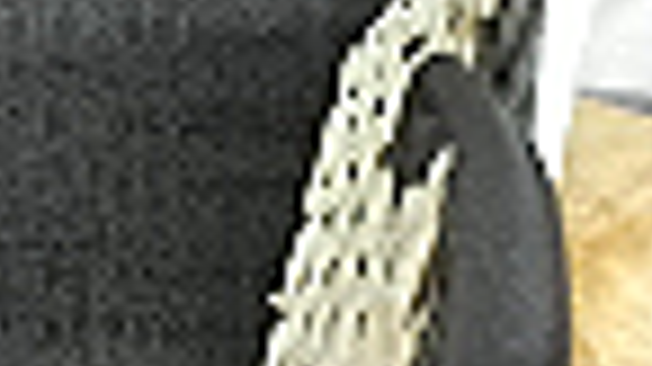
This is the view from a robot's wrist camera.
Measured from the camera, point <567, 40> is 14.7 centimetres away.
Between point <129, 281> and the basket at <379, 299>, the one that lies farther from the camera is point <129, 281>.
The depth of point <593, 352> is 21.8 centimetres.
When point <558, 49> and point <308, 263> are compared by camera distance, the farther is point <308, 263>.
